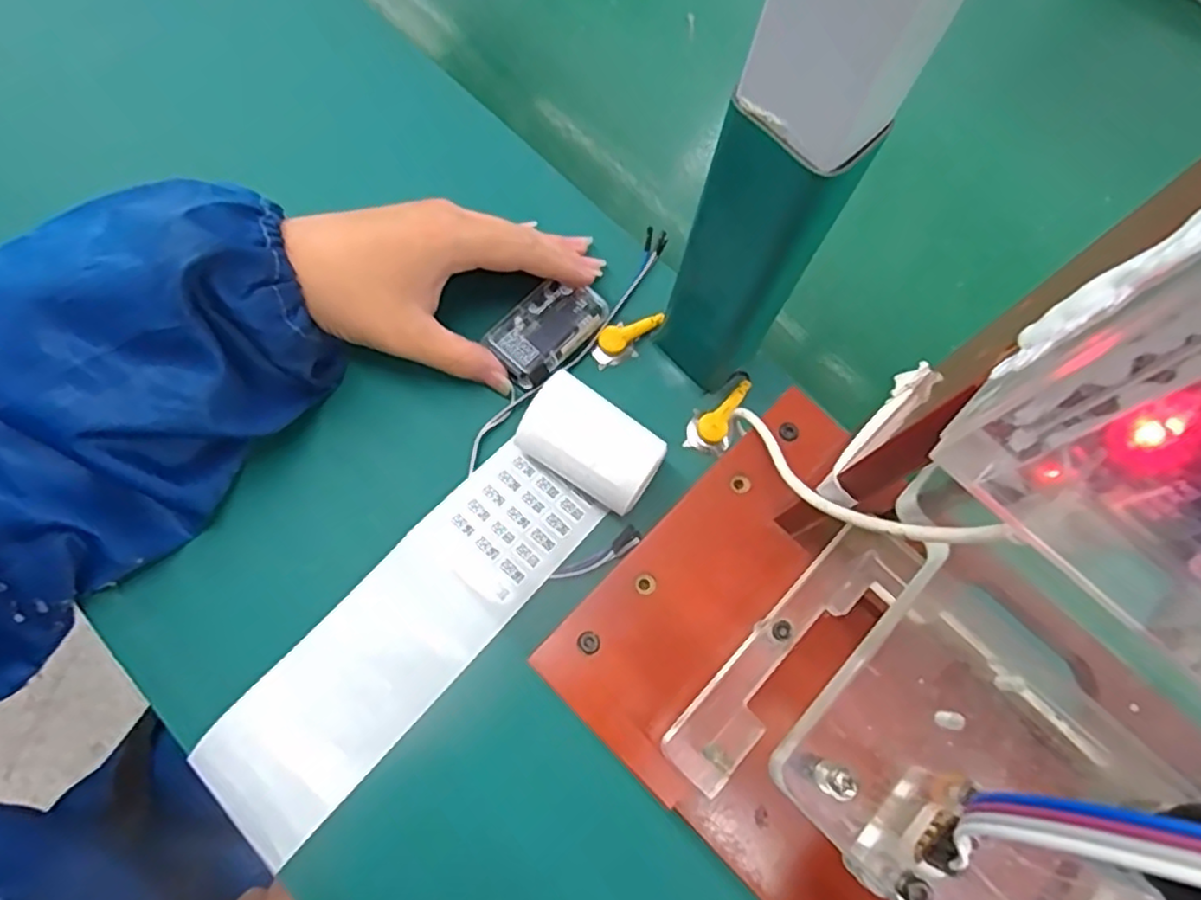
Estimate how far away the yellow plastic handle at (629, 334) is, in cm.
38.2
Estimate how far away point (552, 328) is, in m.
0.36
